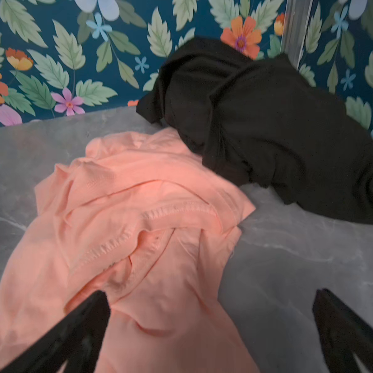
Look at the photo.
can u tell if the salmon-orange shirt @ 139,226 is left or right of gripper left
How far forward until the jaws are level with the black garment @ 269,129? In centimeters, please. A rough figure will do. 12
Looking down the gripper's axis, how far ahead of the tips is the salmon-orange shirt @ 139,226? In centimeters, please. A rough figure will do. 10
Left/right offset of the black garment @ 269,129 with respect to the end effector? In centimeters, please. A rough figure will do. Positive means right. +5
